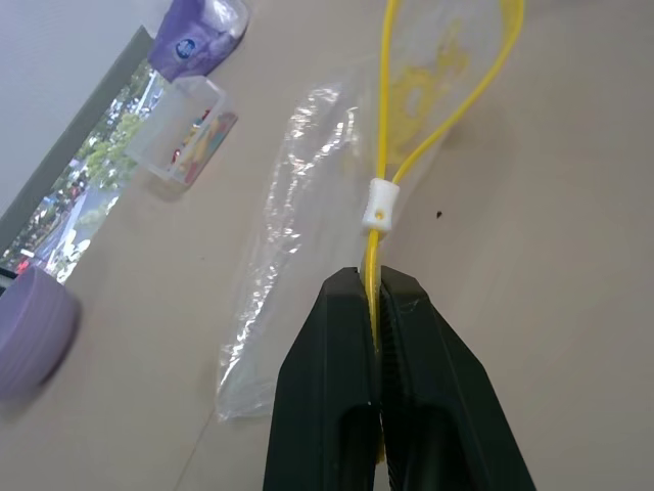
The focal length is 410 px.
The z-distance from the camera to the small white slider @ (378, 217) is 4 inches.
